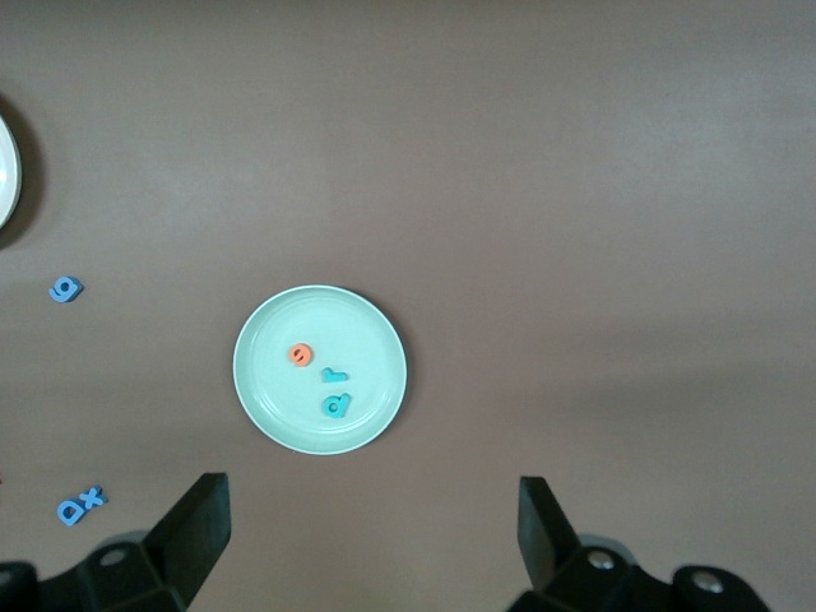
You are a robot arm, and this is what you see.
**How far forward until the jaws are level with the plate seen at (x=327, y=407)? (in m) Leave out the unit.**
0.410

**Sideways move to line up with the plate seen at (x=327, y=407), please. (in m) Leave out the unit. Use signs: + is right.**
-0.085

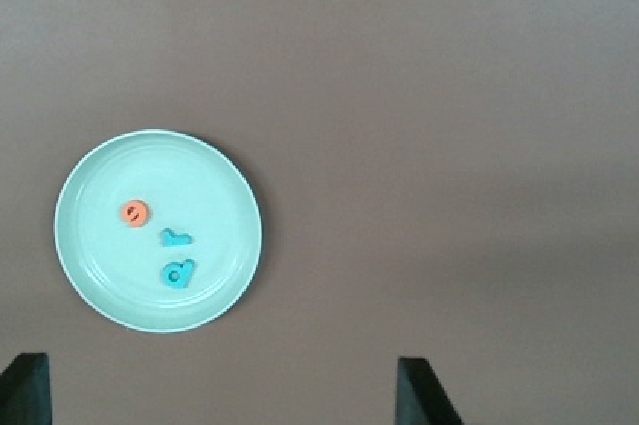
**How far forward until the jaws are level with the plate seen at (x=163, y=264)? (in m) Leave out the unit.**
0.413

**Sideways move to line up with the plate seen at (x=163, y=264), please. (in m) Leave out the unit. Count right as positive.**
-0.088

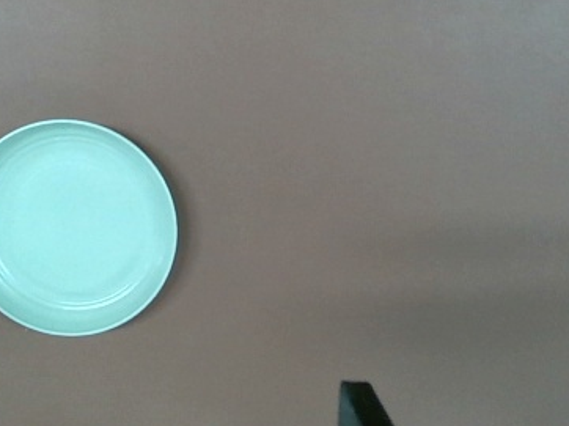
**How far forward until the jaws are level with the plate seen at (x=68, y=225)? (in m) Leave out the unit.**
0.400

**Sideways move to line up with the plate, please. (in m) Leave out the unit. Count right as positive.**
-0.114

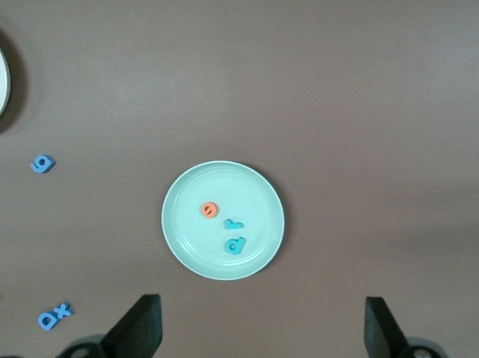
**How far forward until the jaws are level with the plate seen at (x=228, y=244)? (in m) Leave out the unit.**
0.408

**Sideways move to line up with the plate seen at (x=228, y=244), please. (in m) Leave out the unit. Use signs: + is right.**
-0.087

